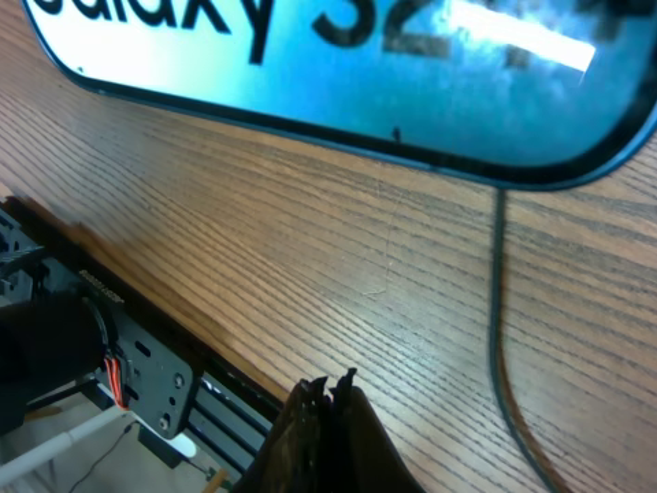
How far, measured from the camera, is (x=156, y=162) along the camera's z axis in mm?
304

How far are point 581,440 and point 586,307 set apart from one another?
0.066m

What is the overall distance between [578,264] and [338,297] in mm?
124

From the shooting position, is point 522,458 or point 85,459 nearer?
point 522,458

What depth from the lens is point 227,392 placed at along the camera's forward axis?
287 mm

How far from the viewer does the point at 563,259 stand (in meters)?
0.198

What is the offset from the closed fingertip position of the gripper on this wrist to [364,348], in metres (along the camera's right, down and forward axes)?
(0.019, 0.024, 0.160)

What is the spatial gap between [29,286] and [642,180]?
0.397m

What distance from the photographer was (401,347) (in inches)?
9.61

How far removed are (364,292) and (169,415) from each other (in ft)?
0.550

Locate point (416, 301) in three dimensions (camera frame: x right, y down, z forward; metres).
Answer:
(0.047, 0.029, 0.235)

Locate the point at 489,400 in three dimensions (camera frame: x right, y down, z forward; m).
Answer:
(0.083, 0.079, 0.226)

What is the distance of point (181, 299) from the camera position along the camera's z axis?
317 millimetres

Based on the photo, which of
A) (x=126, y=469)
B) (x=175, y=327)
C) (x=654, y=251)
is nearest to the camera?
(x=654, y=251)

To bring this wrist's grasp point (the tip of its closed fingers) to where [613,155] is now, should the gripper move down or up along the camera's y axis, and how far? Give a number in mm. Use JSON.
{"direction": "up", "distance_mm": 73}

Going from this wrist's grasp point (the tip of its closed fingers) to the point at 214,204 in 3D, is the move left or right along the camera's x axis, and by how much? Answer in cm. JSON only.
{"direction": "left", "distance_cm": 7.5}

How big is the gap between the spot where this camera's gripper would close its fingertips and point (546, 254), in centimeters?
14.8

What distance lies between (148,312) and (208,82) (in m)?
0.165

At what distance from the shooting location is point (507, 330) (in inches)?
8.49

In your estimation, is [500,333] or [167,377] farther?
[167,377]

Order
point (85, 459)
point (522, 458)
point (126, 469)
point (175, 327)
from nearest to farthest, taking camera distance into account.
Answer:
point (522, 458), point (175, 327), point (126, 469), point (85, 459)

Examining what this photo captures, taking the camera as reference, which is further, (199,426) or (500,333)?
(199,426)

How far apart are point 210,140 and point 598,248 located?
22.2 centimetres

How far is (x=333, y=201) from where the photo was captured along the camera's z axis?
0.247 meters

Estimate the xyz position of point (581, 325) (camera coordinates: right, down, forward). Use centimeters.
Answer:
(11.5, 3.6, 20.0)

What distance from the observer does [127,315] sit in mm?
308

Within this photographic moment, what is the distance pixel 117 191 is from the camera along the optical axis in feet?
1.075
